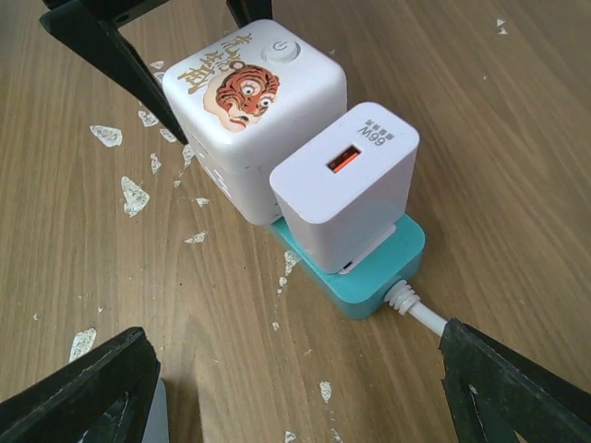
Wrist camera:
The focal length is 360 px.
To drag the blue cube socket across to the white charger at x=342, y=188, does it go up or down in the image? Up.
Does the blue cube socket appear to the right of the jaws? (yes/no) Yes.
Say right or left: where are the gripper jaws relative to the white charger in the photo? Left.
